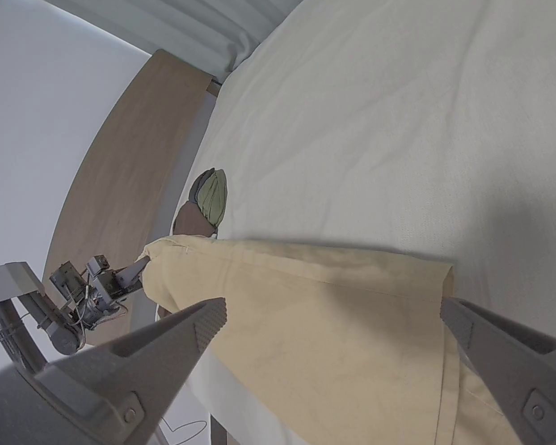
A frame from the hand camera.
What's the range from the camera to the surface at (323,325)? Roughly is fine. Spell it out. sixteen centimetres
farther from camera: the surface at (212,150) than the surface at (520,156)? (yes/no) yes
Given the surface at (172,158) and the surface at (325,165), return the one farther from the camera. the surface at (172,158)
Check: the surface at (254,344) nearer than 40 centimetres to camera? (yes/no) yes
What's the straight distance from the surface at (323,325) over to the surface at (159,85)? Roughly is fine. Spell it out. one hundred forty-three centimetres
i need the depth for the surface at (159,85)
Roughly is fine. Spell it out. one hundred eleven centimetres
